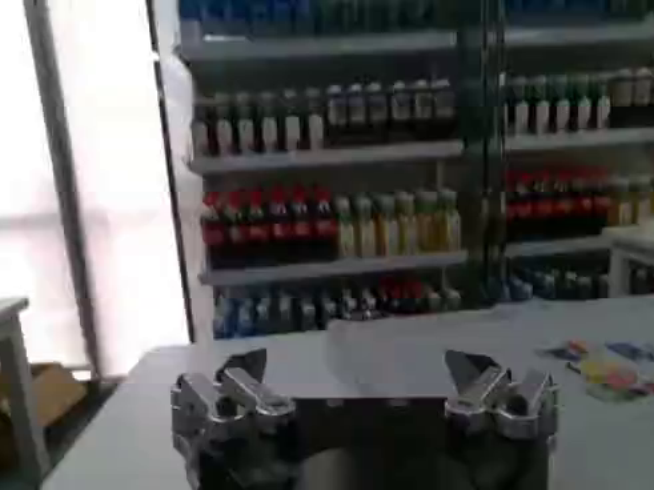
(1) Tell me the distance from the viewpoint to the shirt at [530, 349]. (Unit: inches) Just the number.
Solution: 22.9
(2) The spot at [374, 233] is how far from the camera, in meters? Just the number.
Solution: 1.465
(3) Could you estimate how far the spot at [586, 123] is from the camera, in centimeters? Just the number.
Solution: 150.2
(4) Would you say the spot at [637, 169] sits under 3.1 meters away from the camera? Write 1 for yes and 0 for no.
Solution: 1
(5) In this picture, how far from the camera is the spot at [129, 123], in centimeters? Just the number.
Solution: 193.3
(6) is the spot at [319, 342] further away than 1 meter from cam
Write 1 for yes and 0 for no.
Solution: 0
